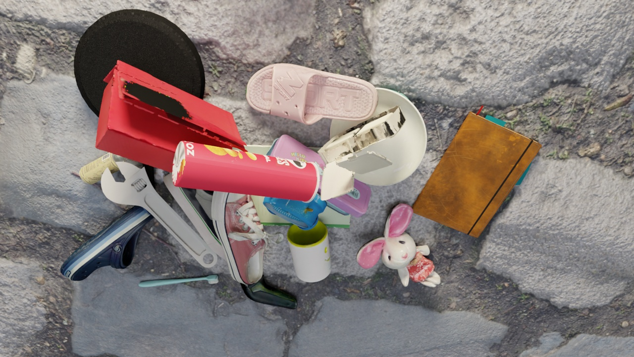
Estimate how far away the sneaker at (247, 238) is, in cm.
88.6
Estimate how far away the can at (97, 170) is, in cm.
88.3
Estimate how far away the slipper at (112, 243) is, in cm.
92.5
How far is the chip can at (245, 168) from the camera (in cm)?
71.2
